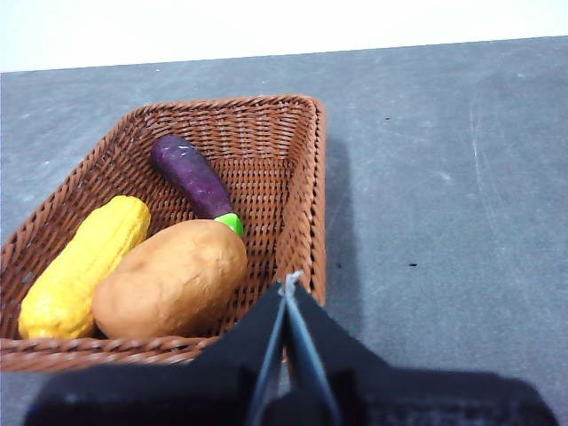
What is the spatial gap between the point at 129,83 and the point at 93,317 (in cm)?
54.6

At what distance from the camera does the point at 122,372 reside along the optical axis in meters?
0.055

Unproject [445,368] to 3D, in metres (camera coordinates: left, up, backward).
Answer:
(-0.086, -0.087, -0.224)

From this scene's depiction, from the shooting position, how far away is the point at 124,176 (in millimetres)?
345

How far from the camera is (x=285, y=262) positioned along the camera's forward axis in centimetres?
25.1

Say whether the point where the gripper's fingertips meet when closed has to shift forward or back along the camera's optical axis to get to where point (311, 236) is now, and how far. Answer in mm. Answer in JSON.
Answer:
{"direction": "forward", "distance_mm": 93}

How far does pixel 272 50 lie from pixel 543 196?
52.7 centimetres

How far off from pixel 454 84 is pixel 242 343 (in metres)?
0.538

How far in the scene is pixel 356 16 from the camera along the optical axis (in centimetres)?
66.6

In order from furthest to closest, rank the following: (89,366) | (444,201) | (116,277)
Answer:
1. (444,201)
2. (116,277)
3. (89,366)

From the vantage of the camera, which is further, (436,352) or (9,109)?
(9,109)

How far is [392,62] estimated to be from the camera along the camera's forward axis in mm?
622

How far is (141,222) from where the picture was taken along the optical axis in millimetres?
287

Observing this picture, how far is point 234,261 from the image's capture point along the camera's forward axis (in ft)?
0.758

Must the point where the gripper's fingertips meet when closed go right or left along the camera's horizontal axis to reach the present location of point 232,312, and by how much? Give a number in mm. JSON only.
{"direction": "left", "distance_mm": 37}

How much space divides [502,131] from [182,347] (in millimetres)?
393

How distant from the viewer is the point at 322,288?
0.198m

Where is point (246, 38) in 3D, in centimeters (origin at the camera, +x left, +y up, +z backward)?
(7.9, 30.4, -70.5)

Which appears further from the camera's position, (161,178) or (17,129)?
(17,129)

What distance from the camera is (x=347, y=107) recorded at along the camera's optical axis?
0.508m

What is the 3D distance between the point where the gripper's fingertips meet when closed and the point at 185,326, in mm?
100

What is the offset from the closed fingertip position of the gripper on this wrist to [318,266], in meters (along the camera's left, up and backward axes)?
(-0.014, -0.002, -0.072)

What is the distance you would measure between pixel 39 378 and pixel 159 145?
0.652 feet

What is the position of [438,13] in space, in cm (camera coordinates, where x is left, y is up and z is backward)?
(-24.0, 32.2, -65.3)

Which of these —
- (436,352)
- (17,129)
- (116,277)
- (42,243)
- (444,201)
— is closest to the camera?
(116,277)

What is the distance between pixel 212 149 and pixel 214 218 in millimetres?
139

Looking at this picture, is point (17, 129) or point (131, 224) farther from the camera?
point (17, 129)
